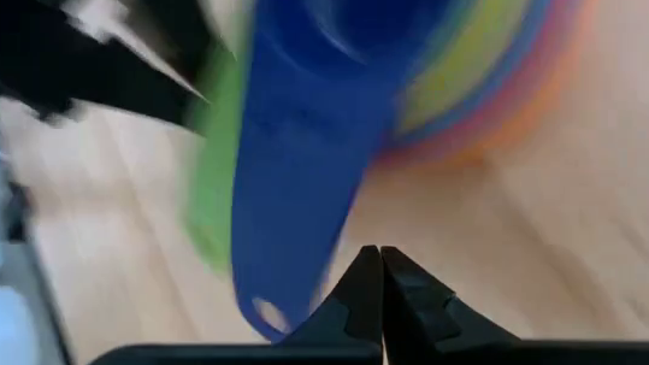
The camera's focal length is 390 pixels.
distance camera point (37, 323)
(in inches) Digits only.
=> 13
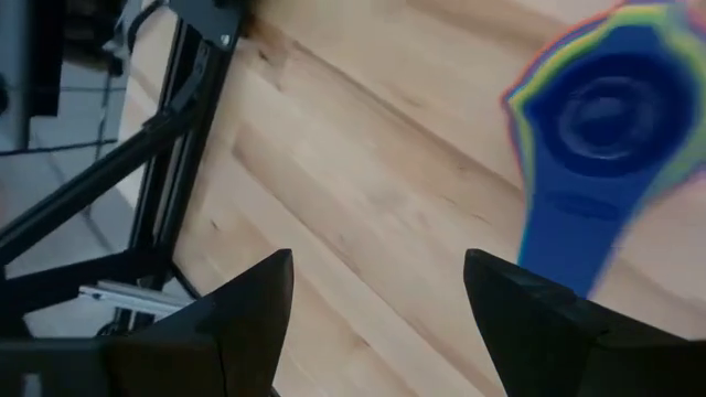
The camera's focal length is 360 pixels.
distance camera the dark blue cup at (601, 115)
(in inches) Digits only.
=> 6
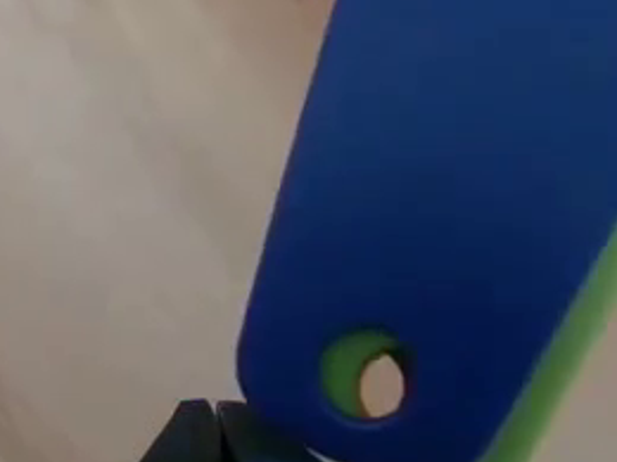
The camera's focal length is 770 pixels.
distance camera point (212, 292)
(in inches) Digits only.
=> 6
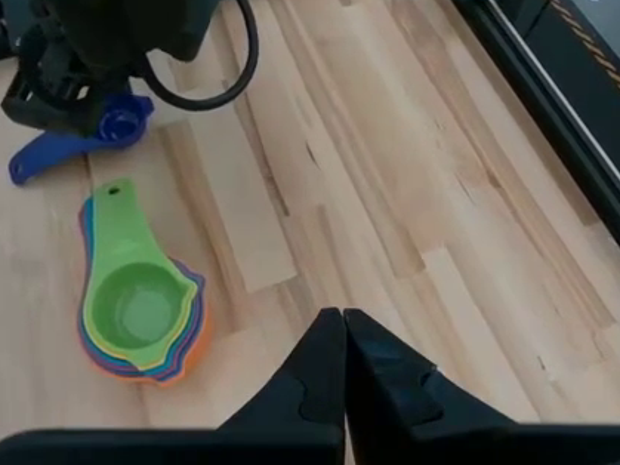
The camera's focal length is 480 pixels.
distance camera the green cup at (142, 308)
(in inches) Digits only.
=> 12
